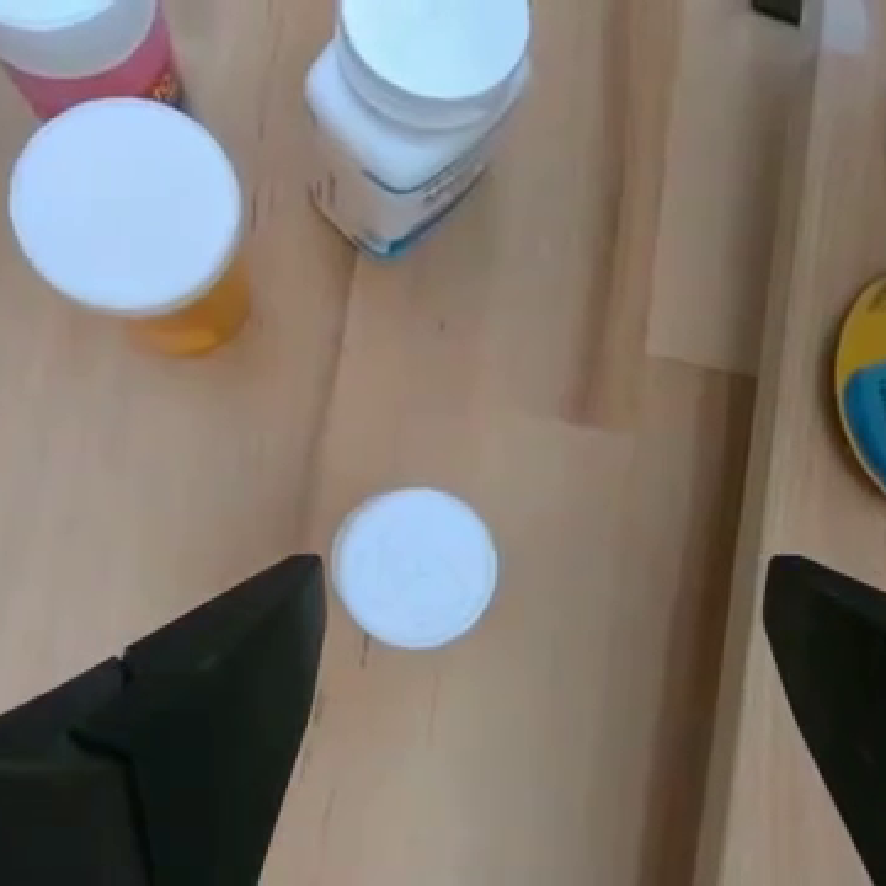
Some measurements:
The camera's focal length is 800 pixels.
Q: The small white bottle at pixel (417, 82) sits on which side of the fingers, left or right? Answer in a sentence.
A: The small white bottle at pixel (417, 82) is positioned to the gripper's left.
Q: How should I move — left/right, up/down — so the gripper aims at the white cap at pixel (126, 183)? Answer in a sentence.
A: Getting the TCP in line with the white cap at pixel (126, 183) takes 3.2 inches to the left and 1.9 inches up.
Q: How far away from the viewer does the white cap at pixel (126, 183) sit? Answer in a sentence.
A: In this image, the depth of the white cap at pixel (126, 183) is roughly 6.3 inches.
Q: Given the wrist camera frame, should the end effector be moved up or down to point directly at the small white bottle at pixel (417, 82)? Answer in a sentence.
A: To line up on the small white bottle at pixel (417, 82), the camera view shows the gripper should go up.
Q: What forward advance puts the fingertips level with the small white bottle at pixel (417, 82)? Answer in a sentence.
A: Along the gripper's pointing direction, the small white bottle at pixel (417, 82) lies ahead of the fingertips by 3.2 inches.
